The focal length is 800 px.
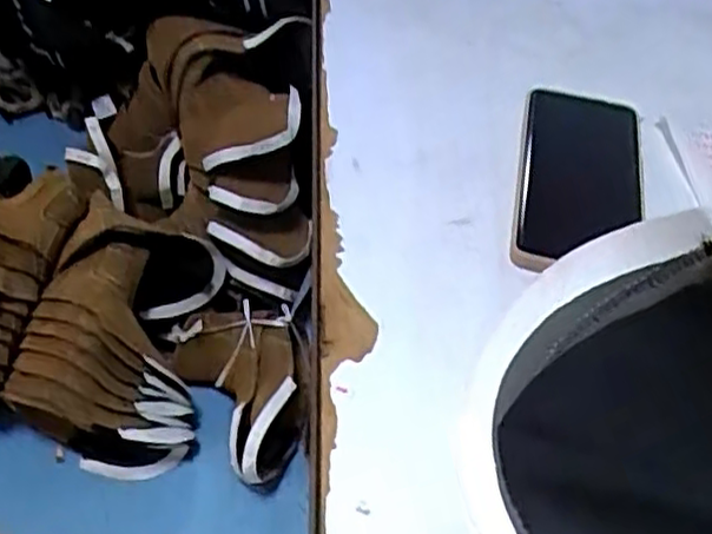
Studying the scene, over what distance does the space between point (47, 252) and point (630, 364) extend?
992mm

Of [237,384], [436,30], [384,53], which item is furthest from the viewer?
[237,384]

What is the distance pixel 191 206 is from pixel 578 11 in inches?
31.42

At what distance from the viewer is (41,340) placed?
43.06 inches

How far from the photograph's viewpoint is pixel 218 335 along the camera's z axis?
1.248 m

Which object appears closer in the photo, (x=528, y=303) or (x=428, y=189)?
(x=528, y=303)

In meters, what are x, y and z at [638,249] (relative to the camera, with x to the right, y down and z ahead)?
(0.125, -0.008, 0.354)

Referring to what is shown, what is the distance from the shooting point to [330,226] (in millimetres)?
472

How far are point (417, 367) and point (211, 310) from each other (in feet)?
3.161

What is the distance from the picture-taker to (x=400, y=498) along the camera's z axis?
14.03 inches

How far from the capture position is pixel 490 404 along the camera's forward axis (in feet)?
1.244

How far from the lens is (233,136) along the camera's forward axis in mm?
1156

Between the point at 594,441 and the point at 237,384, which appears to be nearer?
the point at 594,441

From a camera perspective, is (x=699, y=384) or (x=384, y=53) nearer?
(x=699, y=384)

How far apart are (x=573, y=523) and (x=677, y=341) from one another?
8.8 centimetres

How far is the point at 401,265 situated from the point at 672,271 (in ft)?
0.493

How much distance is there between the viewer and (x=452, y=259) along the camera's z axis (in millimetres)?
456

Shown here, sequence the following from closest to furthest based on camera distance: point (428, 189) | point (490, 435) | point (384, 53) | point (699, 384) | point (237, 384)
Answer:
point (699, 384), point (490, 435), point (428, 189), point (384, 53), point (237, 384)

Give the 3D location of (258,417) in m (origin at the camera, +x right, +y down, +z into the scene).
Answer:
(-0.134, 0.207, 1.098)

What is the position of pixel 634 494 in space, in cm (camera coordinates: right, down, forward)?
(11.4, 9.3, 32.7)

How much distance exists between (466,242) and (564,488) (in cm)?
16.9

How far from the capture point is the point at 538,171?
0.509 meters

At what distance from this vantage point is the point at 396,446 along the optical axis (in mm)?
371
